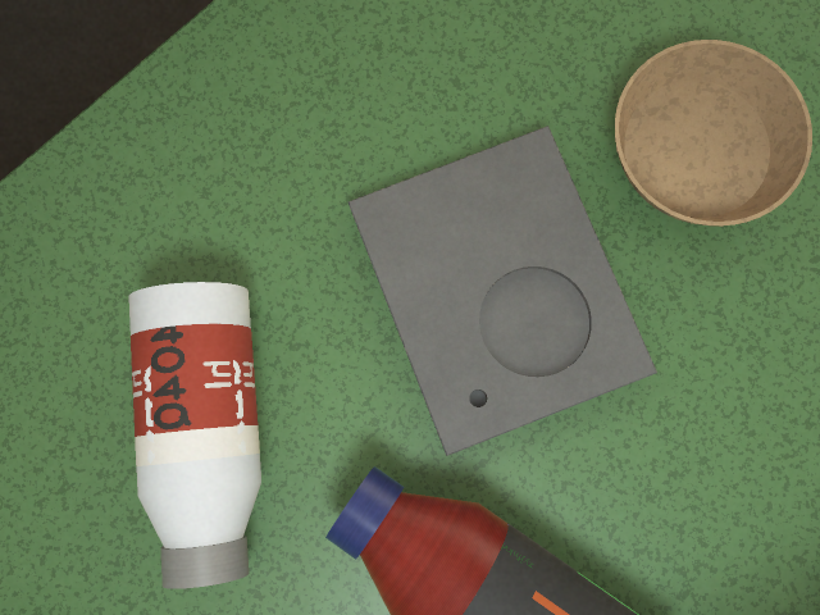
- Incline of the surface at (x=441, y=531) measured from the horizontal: 41 degrees
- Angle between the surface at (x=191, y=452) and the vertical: 80 degrees
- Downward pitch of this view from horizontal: 81 degrees
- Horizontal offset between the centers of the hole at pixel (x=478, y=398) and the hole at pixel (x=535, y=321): 1.5 in
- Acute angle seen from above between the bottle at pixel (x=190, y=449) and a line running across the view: 84 degrees
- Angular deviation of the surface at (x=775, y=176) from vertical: 22 degrees
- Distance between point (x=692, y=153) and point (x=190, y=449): 8.8 in
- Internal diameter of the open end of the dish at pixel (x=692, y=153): 2.8 in
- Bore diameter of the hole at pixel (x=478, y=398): 0.3 in
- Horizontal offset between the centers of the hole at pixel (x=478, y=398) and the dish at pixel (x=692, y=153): 5.3 in
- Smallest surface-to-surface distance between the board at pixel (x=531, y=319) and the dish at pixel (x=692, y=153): 0.8 in
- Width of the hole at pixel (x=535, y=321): 1.7 in
